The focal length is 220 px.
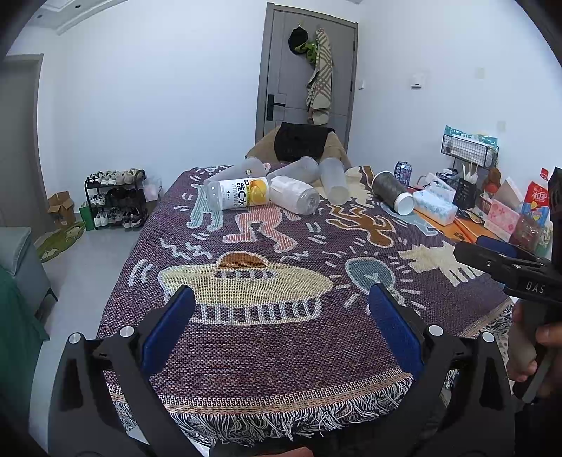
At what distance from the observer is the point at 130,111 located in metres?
1.343

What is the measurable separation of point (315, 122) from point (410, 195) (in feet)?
4.659

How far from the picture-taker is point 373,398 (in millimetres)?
137

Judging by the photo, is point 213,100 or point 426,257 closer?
point 426,257

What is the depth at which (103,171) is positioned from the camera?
1.509 metres

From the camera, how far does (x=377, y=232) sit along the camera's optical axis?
0.416 m

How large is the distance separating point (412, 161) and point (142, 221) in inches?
85.82

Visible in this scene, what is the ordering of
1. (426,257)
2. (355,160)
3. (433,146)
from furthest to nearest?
(355,160) > (433,146) > (426,257)

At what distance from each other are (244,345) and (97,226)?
2.216 metres

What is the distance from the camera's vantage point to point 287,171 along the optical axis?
0.575 metres

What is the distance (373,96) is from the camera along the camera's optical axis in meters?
1.420

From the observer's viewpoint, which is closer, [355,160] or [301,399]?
[301,399]

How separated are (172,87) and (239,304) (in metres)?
1.881

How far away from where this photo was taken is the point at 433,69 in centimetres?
77.2

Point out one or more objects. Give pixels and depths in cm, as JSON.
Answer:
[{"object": "woven patterned blanket", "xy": [281, 352], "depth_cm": 18.6}, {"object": "frosted cup", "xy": [235, 172], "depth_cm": 50.9}]

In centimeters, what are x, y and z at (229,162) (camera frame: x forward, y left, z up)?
(180.4, 44.9, 55.3)

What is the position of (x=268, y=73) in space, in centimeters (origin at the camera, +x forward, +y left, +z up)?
(148.0, 10.8, 127.0)

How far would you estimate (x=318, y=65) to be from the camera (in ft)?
4.611
